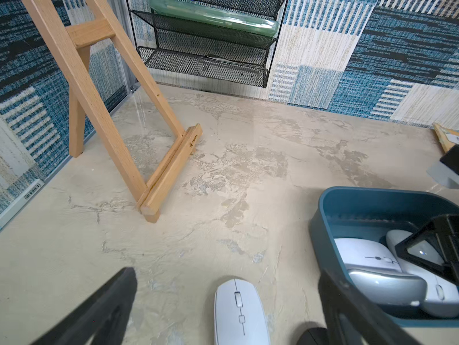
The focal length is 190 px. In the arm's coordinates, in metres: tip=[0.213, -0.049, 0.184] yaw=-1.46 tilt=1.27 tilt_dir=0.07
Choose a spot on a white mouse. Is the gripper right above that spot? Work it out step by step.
White mouse: pixel (239, 316)
Where the gripper would land: (210, 333)
Gap right in the picture ≈ 0.028 m
Gap up in the picture ≈ 0.010 m
Picture right, in the arm's axes = (cos(yaw), sin(yaw)) = (cos(-1.46), sin(-1.46)) = (0.111, -0.994)
Picture up, in the arm's axes = (-sin(yaw), cos(yaw)) = (0.994, 0.111)
Move = gap right · picture right + gap up · picture up = 0.028 · (0.111, -0.994) + 0.010 · (0.994, 0.111) = (0.013, -0.027) m
New position = tip + move = (0.213, -0.049) + (0.013, -0.027) = (0.226, -0.076) m
Length of the move = √(0.013² + (-0.027)²) = 0.030 m
Lined up (within 0.02 m)? 0.030 ≥ 0.02, so no
